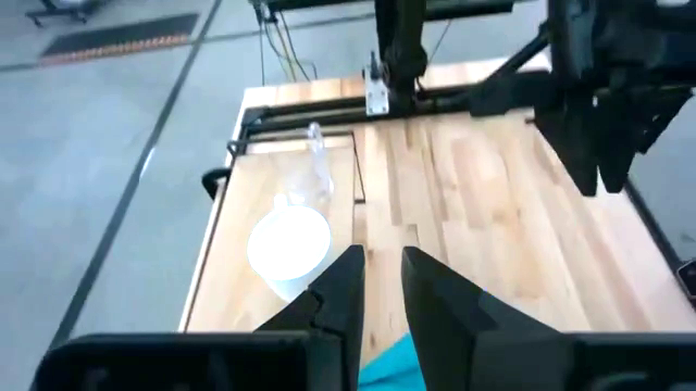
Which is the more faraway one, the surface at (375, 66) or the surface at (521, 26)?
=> the surface at (521, 26)
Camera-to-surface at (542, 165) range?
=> ~668 mm
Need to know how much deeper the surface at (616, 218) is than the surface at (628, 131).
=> ~313 mm
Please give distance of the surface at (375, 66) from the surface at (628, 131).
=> ~669 mm
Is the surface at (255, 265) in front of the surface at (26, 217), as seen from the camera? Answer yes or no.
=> yes
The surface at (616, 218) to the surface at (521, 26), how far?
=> ~1981 mm
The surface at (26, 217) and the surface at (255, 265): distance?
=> ~2230 mm
